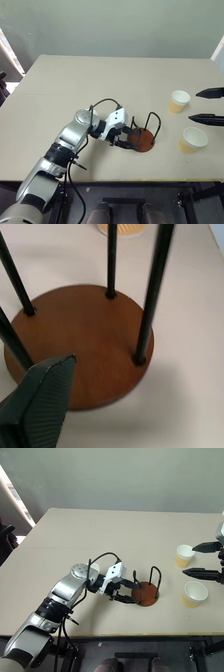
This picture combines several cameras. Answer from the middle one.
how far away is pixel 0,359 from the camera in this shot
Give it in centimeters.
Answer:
That's 16.1 centimeters.
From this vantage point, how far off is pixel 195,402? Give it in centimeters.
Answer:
It's 14.3 centimeters away.
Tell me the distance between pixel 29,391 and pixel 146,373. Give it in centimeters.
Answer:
My estimate is 10.4 centimeters.
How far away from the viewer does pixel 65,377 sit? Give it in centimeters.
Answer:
It's about 9.0 centimeters away.
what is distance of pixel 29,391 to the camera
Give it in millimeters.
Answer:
Close to 66 millimeters.
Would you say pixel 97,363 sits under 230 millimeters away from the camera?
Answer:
Yep.
